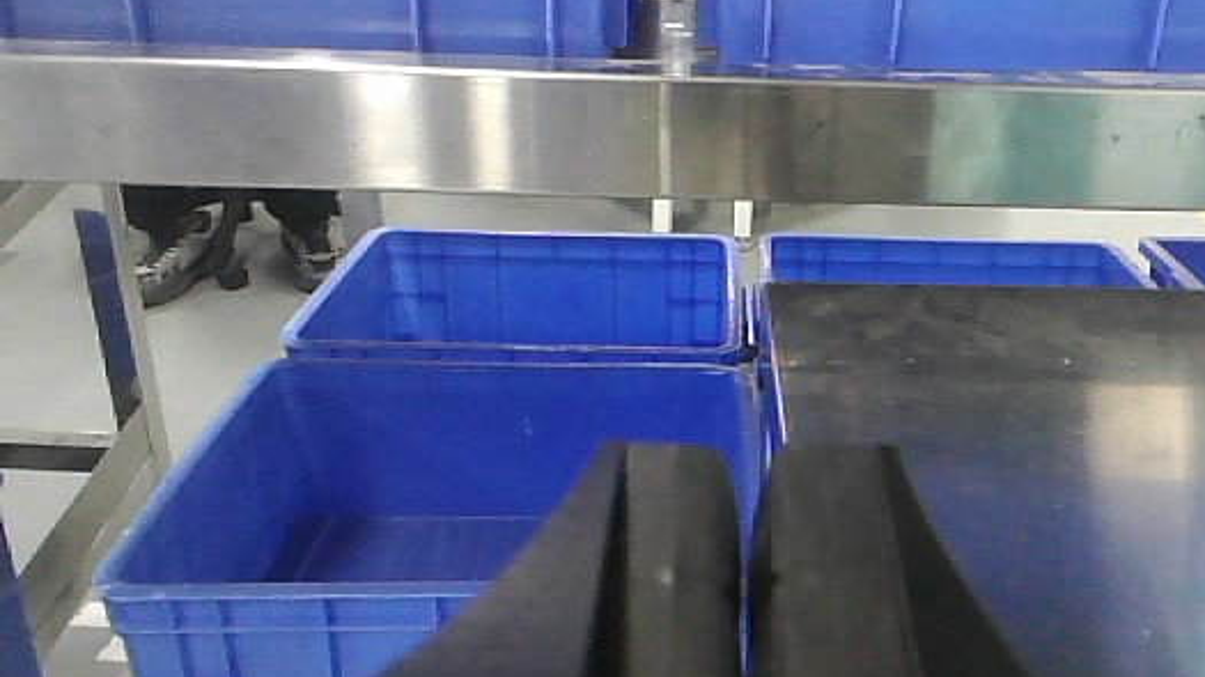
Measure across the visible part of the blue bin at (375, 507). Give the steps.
Actual size ~ 52.6 cm
Endpoints: (113, 623), (697, 367)
Size in pixels = sqrt((697 - 113)**2 + (623 - 367)**2) = 638 px
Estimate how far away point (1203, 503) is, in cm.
41.9
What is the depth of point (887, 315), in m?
0.594
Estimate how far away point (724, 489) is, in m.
0.114
